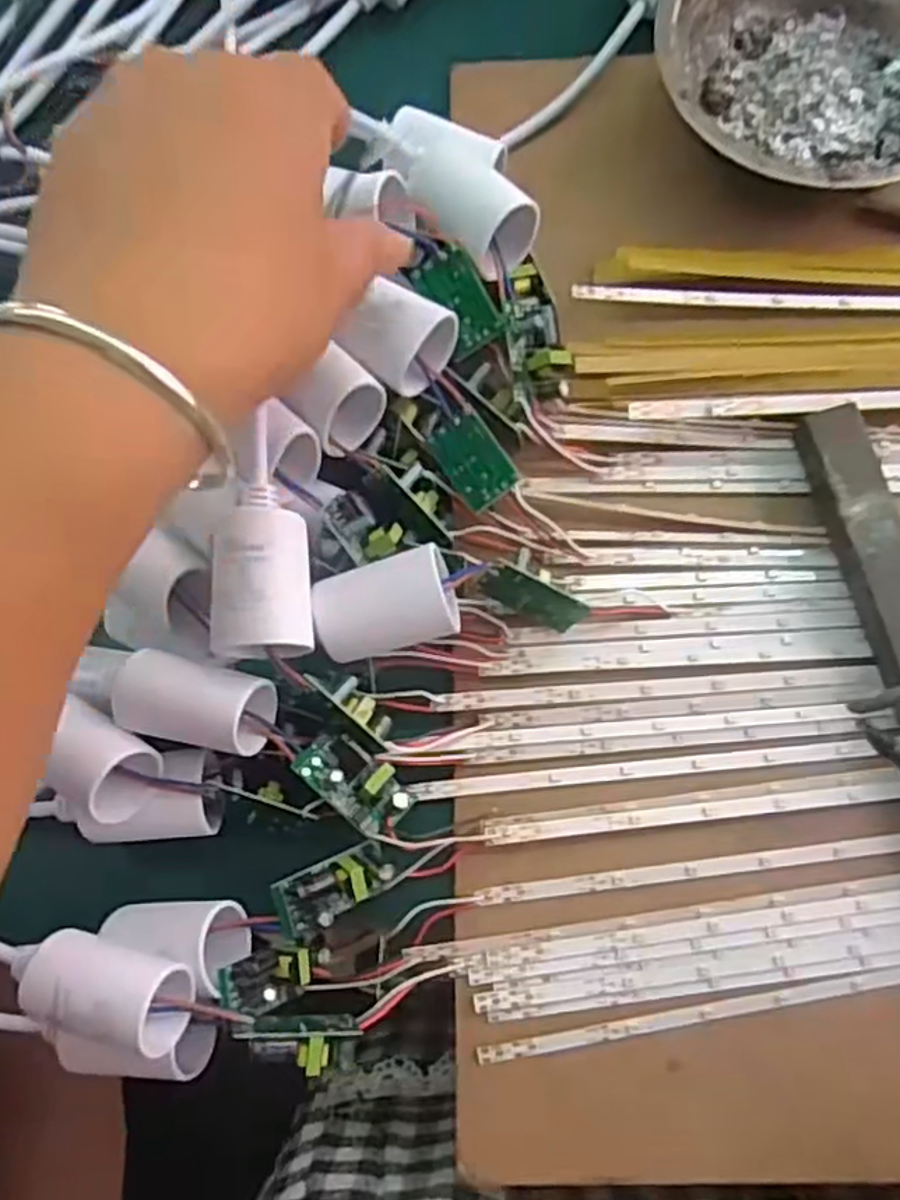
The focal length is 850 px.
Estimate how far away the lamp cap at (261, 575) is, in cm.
27.1
